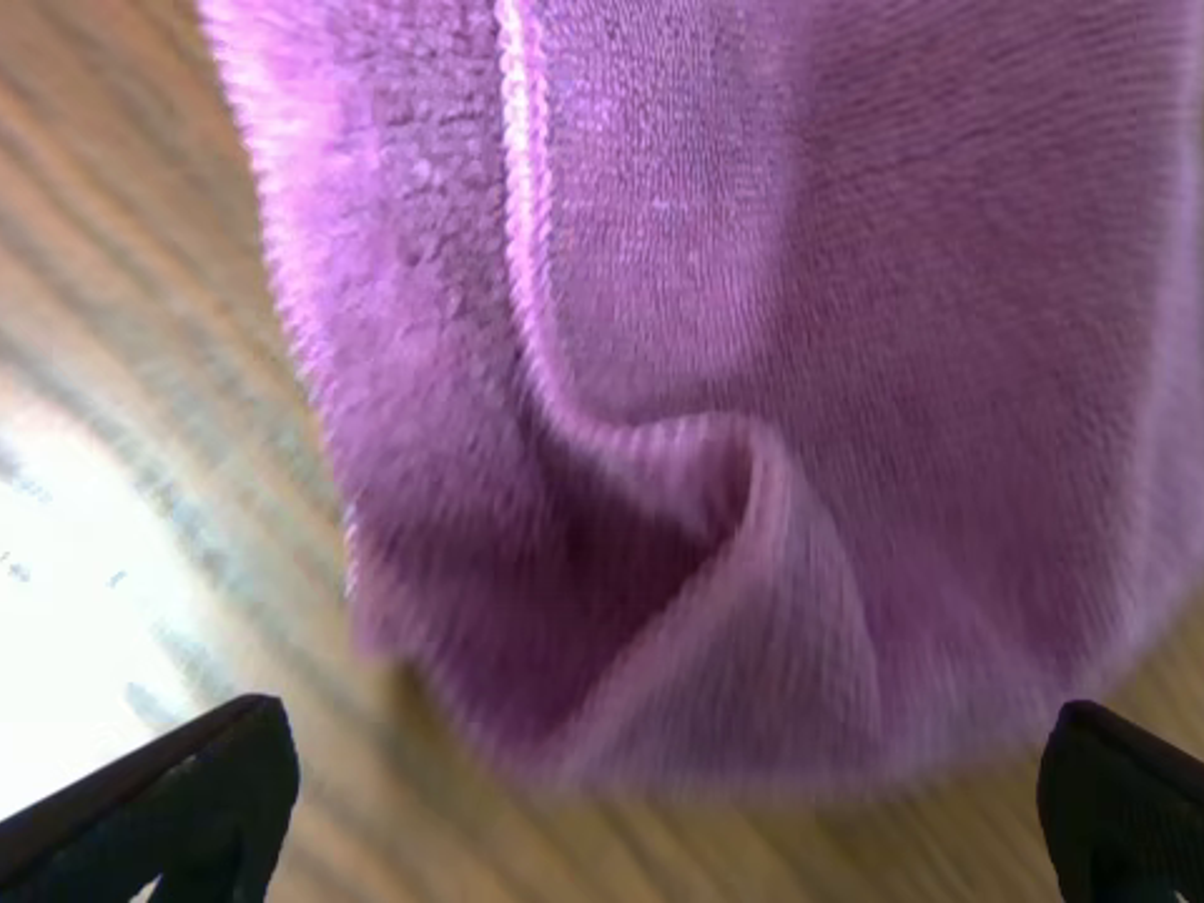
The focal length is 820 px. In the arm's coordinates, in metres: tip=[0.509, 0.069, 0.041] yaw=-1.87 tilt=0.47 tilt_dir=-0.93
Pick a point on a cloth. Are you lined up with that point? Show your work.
Cloth: pixel (736, 262)
Spot straight below the gripper: (577, 630)
Error right in the image ~ 0.027 m
Error up in the image ~ 0.063 m
Image right, in the arm's axes = (cos(yaw), sin(yaw)) = (cos(-1.87), sin(-1.87)) = (-0.295, -0.956)
Image up, in the arm's axes = (-sin(yaw), cos(yaw)) = (0.956, -0.295)
Move = error right * image right + error up * image up = 0.027 * (-0.295, -0.956) + 0.063 * (0.956, -0.295) = (0.052, -0.044) m
New position = tip + move = (0.509, 0.069) + (0.052, -0.044) = (0.561, 0.025) m
Length of the move = sqrt(0.052**2 + (-0.044)**2) = 0.068 m
Lined up (within 0.02 m)? 0.068 >= 0.02, so no
